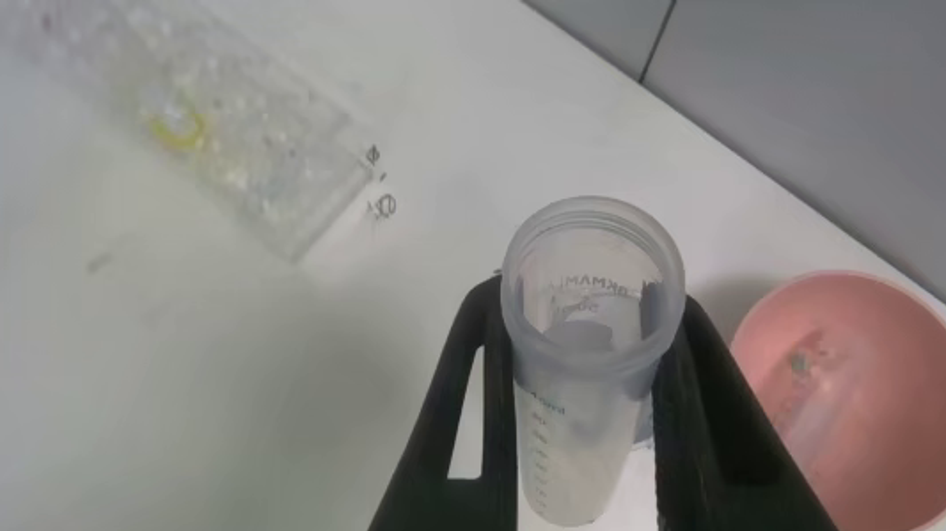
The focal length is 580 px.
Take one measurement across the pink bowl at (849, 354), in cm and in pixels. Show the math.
True size ≈ 14.6 cm
Edges: (802, 280), (945, 513)
Size in the image = √((945 − 802)² + (513 − 280)²) = 273 px
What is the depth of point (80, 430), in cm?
34.5
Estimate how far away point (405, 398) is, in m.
0.37
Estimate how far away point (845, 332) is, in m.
0.37
